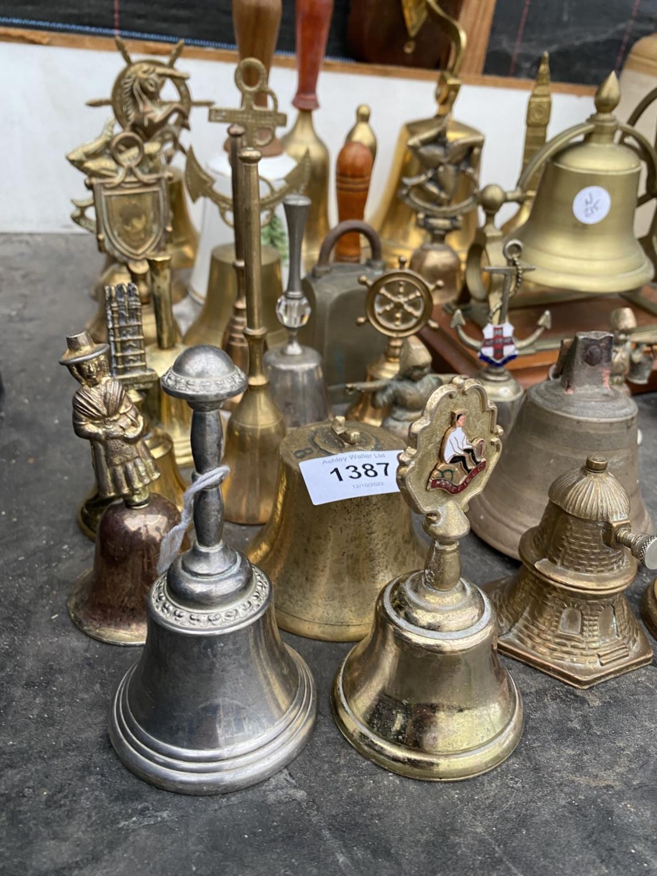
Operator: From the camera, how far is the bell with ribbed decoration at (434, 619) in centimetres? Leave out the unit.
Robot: 33.4
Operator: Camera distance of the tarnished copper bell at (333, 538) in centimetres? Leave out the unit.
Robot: 37.7
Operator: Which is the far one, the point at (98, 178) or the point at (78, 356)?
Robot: point at (98, 178)
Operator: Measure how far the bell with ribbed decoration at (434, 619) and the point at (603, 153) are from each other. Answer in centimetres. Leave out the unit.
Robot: 24.6
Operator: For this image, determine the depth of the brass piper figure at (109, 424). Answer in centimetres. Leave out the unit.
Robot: 36.1
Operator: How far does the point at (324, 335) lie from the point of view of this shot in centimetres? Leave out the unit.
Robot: 49.9
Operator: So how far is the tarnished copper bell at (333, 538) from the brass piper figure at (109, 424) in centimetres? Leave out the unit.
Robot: 7.9
